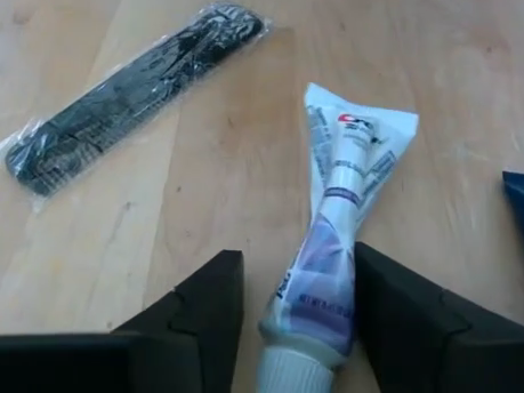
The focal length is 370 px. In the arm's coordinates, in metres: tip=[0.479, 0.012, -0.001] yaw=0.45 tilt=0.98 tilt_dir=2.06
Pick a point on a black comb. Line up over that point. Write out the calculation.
Black comb: at (130, 90)
Going straight down, the gripper lands at: (293, 256)
Offset right in the picture ≈ -0.064 m
Offset up in the picture ≈ 0.077 m
Picture right, in the arm's axes = (cos(yaw), sin(yaw)) = (cos(0.45), sin(0.45)) = (0.900, 0.435)
Picture up, in the arm's axes = (-sin(yaw), cos(yaw)) = (-0.435, 0.900)
Move = offset right × picture right + offset up × picture up = -0.064 × (0.900, 0.435) + 0.077 × (-0.435, 0.900) = (-0.091, 0.041) m
Goal = tip + move = (0.479, 0.012) + (-0.091, 0.041) = (0.388, 0.053) m
Distance to move = √((-0.091)² + 0.041²) = 0.100 m
Lined up before moving (within 0.02 m)? 0.100 ≥ 0.02, so no
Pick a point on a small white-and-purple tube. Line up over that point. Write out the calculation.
Small white-and-purple tube: at (337, 210)
Going straight down, the gripper lands at: (293, 256)
Offset right in the picture ≈ 0.012 m
Offset up in the picture ≈ 0.005 m
Picture right, in the arm's axes = (cos(yaw), sin(yaw)) = (cos(0.45), sin(0.45)) = (0.900, 0.435)
Picture up, in the arm's axes = (-sin(yaw), cos(yaw)) = (-0.435, 0.900)
Move = offset right × picture right + offset up × picture up = 0.012 × (0.900, 0.435) + 0.005 × (-0.435, 0.900) = (0.009, 0.010) m
Goal = tip + move = (0.479, 0.012) + (0.009, 0.010) = (0.488, 0.022) m
Distance to move = √(0.009² + 0.010²) = 0.013 m
Lined up before moving (within 0.02 m)? 0.013 < 0.02, so yes
